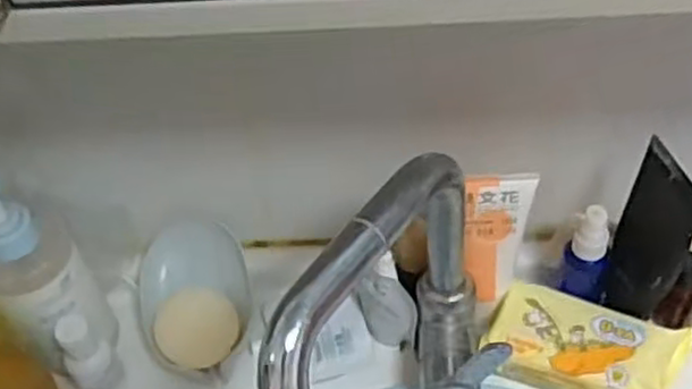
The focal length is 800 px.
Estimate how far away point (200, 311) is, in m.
0.567
